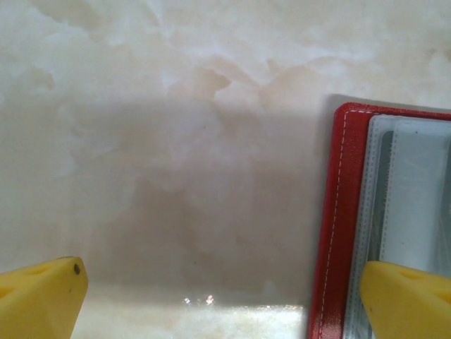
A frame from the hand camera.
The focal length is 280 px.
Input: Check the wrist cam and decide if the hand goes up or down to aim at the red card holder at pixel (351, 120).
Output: up
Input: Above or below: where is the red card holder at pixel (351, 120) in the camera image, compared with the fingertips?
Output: above
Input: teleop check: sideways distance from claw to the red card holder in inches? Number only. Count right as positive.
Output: 1.9
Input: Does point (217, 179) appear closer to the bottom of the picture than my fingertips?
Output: no
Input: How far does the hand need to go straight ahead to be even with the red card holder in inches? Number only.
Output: 1.4
